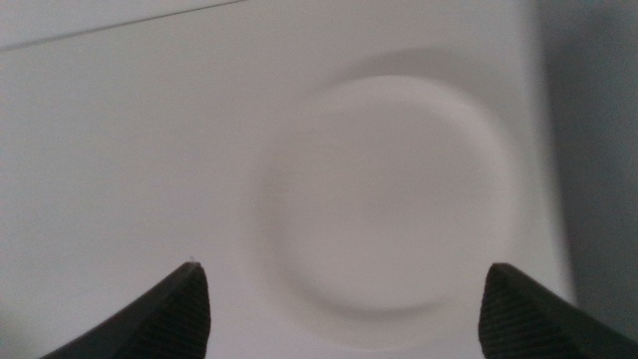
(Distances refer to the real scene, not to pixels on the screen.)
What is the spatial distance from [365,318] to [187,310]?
225 millimetres

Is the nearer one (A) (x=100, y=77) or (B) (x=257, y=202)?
(B) (x=257, y=202)

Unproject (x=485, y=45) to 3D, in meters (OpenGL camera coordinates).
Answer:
(0.117, 0.094, -0.319)

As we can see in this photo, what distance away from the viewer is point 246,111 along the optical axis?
0.34 meters

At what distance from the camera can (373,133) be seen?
32.0 cm

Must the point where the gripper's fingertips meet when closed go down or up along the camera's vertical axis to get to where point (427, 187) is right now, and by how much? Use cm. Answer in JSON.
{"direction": "up", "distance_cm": 2.5}

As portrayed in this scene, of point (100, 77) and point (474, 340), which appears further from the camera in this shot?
point (100, 77)

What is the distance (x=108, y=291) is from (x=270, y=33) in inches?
8.91

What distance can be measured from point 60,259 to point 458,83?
0.32 m

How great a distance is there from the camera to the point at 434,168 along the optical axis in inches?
12.38

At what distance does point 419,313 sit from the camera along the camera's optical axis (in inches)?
12.00

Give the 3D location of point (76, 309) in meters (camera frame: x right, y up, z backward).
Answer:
(-0.180, -0.097, -0.335)

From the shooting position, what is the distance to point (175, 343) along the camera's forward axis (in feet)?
0.32

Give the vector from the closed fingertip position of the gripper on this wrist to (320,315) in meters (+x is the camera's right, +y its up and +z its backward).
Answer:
(-0.006, -0.064, -0.197)

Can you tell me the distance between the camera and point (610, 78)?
46.1 cm

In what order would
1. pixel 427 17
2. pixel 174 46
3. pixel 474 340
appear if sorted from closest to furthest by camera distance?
pixel 474 340, pixel 427 17, pixel 174 46

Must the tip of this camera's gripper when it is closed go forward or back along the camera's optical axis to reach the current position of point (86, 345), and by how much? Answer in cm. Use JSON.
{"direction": "back", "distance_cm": 4.1}

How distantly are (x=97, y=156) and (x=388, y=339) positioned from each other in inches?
9.93

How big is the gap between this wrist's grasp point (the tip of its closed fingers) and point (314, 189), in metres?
0.20

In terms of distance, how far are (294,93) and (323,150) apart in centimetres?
4.8

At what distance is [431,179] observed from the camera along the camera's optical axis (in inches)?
12.36

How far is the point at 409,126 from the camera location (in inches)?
12.52

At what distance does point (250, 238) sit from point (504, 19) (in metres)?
0.24

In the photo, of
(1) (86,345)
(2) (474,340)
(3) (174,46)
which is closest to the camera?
(1) (86,345)

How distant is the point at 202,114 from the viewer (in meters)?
0.34

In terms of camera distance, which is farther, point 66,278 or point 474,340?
point 66,278

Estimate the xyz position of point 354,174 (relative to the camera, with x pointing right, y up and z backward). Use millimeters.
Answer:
(25, 3, -319)
